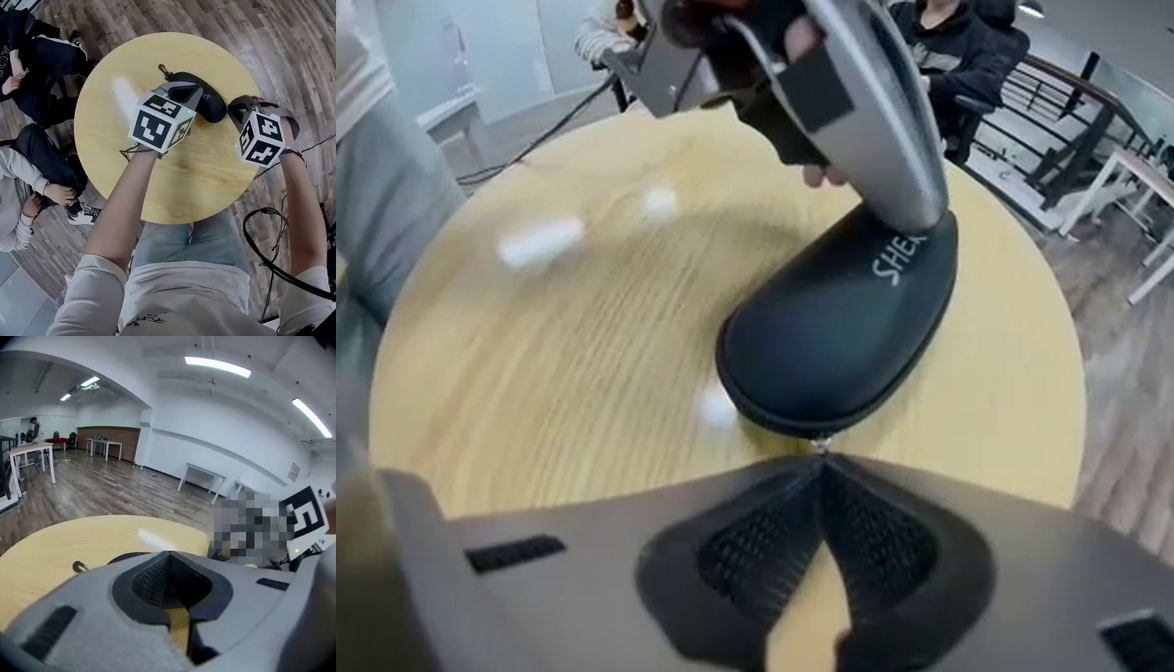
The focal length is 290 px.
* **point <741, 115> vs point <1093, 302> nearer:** Point <741, 115>
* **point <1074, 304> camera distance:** 0.994 meters
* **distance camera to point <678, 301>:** 0.171 meters
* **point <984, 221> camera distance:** 0.210 meters
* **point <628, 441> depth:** 0.133 meters
